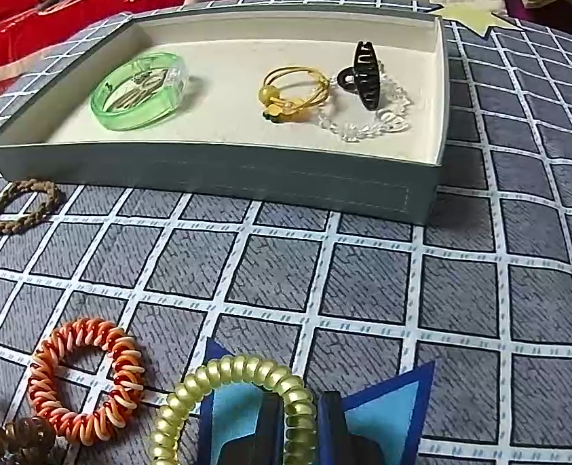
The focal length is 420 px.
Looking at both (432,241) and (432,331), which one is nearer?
(432,331)

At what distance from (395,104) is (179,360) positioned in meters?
0.201

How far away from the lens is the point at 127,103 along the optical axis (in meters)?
0.291

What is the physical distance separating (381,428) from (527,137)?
8.08 inches

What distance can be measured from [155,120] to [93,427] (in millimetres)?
204

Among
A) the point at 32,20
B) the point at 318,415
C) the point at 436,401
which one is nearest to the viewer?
the point at 318,415

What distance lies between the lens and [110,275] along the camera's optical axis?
0.611ft

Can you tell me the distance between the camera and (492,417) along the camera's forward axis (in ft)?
0.409

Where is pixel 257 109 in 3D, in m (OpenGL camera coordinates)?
(-0.018, 0.080, -0.261)

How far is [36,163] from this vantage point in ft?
0.759

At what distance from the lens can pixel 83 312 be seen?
174mm

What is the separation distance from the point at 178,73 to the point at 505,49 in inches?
11.28

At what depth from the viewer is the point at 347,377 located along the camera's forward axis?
0.142 m

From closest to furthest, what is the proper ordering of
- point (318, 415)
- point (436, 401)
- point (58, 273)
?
point (318, 415) < point (436, 401) < point (58, 273)

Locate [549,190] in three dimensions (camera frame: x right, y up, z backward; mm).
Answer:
(144, 29, -197)

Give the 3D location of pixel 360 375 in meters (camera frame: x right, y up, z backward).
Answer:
(0.027, -0.051, -0.142)

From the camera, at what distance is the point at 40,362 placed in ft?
0.484

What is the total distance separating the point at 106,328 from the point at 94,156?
104 mm

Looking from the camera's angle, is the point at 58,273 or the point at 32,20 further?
the point at 32,20

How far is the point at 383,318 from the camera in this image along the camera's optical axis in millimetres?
157

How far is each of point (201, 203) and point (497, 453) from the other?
0.176 metres

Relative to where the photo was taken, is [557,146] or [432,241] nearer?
[432,241]

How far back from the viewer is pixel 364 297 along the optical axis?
164mm
